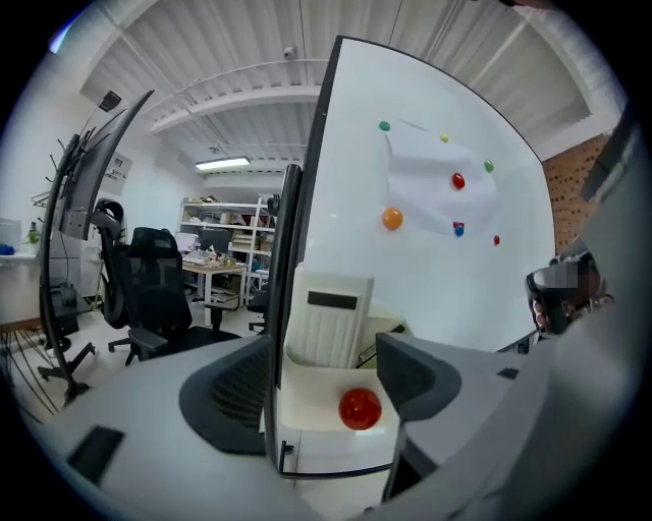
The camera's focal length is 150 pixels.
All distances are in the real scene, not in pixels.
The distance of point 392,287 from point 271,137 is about 3.12 metres.
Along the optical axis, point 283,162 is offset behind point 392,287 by 2.70 metres.
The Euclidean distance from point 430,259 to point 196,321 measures 2.68 metres.
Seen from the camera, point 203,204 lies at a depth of 2.64 metres.
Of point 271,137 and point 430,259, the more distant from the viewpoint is point 271,137.
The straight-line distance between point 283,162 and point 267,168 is 0.38 metres.
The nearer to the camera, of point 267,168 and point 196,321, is point 196,321.
